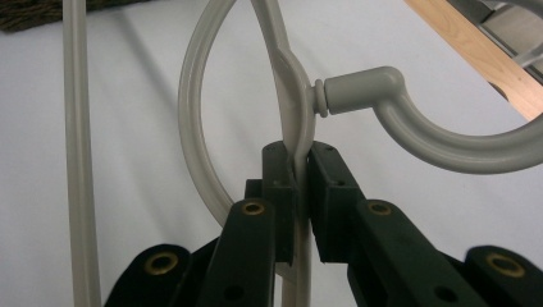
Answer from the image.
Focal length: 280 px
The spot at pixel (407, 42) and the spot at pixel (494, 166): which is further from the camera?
spot at pixel (407, 42)

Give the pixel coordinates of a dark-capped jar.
Dark-capped jar not visible.

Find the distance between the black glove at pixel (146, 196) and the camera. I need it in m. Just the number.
Not in the image.

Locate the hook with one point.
(447, 147)

